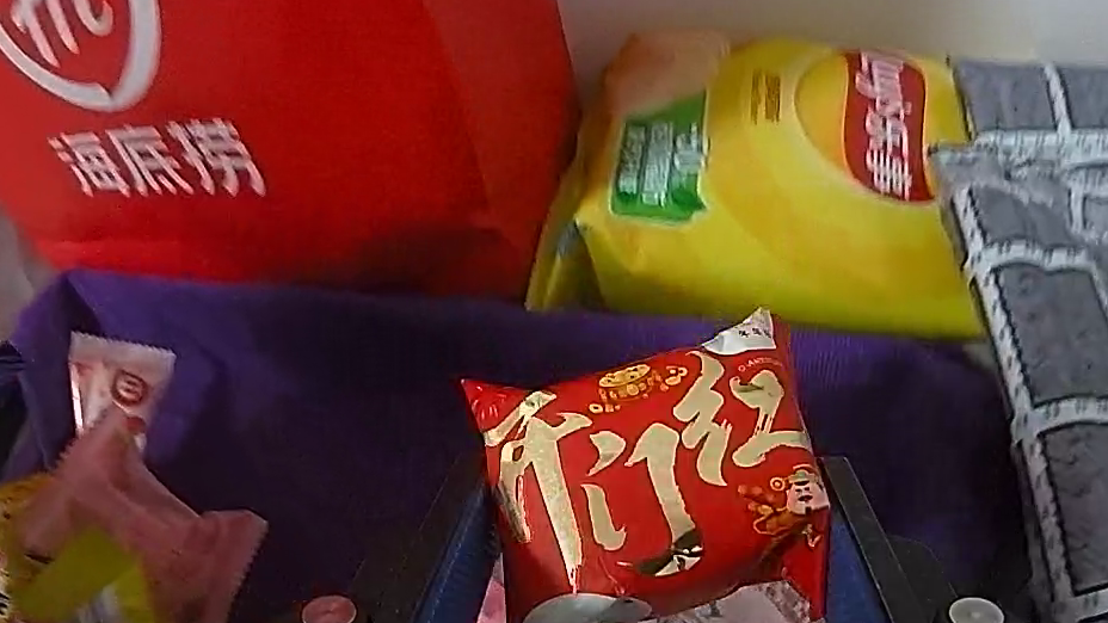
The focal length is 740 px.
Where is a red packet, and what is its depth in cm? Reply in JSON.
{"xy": [660, 483], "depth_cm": 10.1}
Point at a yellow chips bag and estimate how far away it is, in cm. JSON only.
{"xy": [733, 182], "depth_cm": 21.5}
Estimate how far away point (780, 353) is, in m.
0.118
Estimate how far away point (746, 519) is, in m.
0.098
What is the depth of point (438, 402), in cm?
21.7
